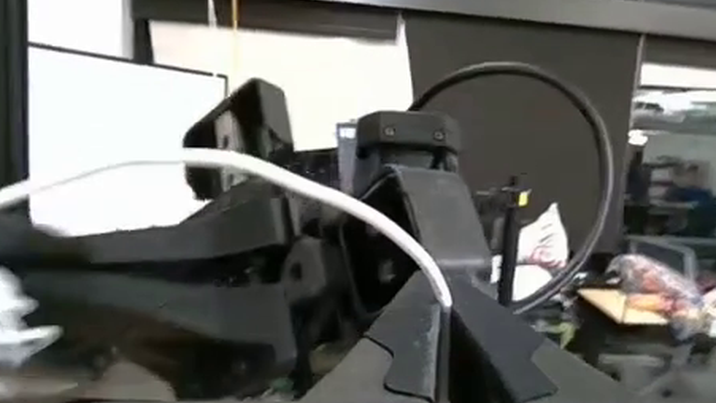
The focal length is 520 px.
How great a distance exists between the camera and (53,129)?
2.494 m

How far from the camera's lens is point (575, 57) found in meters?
3.476

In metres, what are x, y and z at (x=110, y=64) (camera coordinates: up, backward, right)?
(0.695, -2.670, -1.248)

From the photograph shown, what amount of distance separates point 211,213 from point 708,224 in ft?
14.496

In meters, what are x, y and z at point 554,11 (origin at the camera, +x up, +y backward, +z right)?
(1.302, -3.424, 1.354)

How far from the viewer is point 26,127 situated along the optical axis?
543 millimetres

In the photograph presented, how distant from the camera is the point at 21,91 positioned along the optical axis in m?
0.534

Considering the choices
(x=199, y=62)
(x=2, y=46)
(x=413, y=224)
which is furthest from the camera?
(x=199, y=62)

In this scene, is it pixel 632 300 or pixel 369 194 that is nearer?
pixel 369 194

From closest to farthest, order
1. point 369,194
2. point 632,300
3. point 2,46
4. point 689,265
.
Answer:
point 369,194
point 2,46
point 632,300
point 689,265

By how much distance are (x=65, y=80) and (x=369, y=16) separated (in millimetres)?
1836

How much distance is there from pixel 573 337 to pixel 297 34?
2593mm

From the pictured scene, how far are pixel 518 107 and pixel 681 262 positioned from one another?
140.4cm

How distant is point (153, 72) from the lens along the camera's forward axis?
284.8cm

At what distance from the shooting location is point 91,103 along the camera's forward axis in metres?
2.620

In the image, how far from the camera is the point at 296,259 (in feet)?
0.627

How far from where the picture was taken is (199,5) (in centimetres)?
339.6

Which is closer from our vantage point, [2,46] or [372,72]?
[2,46]

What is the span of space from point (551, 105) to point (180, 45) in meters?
2.484

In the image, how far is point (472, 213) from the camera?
7.37 inches

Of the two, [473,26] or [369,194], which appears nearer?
[369,194]

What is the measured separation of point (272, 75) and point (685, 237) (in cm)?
324.7

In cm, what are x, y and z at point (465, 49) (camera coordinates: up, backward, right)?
(103.3, -345.2, 74.1)
